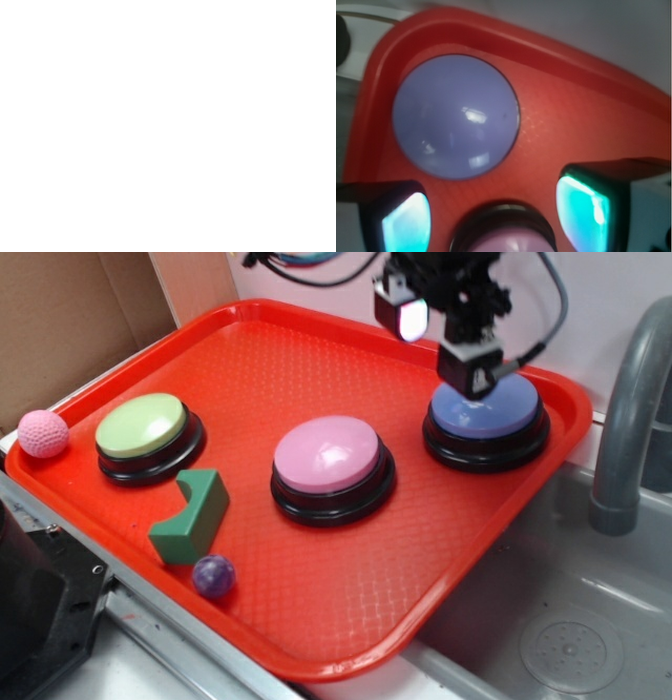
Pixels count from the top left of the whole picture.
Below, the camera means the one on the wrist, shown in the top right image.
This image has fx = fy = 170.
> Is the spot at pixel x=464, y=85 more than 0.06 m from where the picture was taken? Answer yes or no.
yes
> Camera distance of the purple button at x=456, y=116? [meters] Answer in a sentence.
Seen from the camera, the purple button at x=456, y=116 lies at a depth of 0.096 m.
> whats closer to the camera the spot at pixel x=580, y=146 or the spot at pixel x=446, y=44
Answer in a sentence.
When the spot at pixel x=580, y=146 and the spot at pixel x=446, y=44 are compared by distance to the camera, the closer is the spot at pixel x=446, y=44.
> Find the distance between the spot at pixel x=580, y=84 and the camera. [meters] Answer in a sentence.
The spot at pixel x=580, y=84 lies at roughly 0.145 m from the camera.
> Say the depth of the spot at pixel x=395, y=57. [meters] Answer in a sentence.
Looking through the camera, the spot at pixel x=395, y=57 is about 0.114 m away.
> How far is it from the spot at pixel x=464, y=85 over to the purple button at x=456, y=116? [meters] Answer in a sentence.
The distance of the spot at pixel x=464, y=85 from the purple button at x=456, y=116 is about 0.018 m.
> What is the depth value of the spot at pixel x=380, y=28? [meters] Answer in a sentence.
The distance between the lens and the spot at pixel x=380, y=28 is 0.132 m.
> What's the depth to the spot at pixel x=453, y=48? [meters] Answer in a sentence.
The spot at pixel x=453, y=48 sits 0.128 m from the camera.
